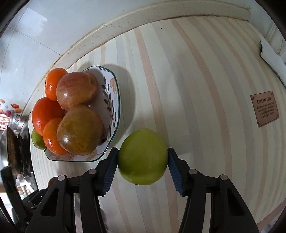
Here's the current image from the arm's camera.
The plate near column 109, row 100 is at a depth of 15.9 cm.
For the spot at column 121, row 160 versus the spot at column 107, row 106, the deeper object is the spot at column 107, row 106.
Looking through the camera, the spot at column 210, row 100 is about 12.3 cm away.
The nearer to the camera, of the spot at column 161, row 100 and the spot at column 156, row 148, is the spot at column 156, row 148.
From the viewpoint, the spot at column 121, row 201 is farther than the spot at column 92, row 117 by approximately 2.4 cm.
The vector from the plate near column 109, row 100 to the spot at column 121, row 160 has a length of 9.5 cm.
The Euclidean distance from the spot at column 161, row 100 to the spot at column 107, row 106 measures 7.9 cm.
